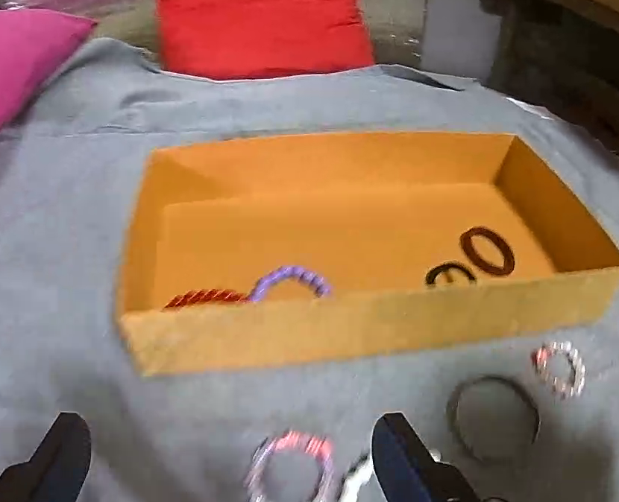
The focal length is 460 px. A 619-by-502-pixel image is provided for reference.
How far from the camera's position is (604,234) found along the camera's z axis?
1.044 ft

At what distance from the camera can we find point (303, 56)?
2.584 ft

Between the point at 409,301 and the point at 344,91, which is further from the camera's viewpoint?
the point at 344,91

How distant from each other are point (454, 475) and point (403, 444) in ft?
0.051

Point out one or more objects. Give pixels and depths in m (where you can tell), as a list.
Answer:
- pink-white beaded bracelet (292, 480)
- purple bracelet (294, 281)
- orange box (348, 329): 0.274 m
- grey bangle (495, 418)
- dark ring (488, 252)

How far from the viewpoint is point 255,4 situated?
781 mm

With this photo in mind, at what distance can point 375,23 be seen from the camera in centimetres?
98.4

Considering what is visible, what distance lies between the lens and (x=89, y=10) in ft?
2.759

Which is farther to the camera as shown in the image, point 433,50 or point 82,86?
point 433,50

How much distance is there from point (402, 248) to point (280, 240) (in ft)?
0.340

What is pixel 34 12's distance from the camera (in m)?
0.550

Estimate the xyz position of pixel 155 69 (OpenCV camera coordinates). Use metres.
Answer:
(-0.236, -0.301, 0.672)

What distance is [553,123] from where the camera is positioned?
2.020 ft

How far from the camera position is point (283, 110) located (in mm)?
599

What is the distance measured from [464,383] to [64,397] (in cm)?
26.9

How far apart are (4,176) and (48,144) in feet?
0.231

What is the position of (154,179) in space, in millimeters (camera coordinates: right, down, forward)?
(-132, -64, 377)

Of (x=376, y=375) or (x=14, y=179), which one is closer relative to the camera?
(x=376, y=375)
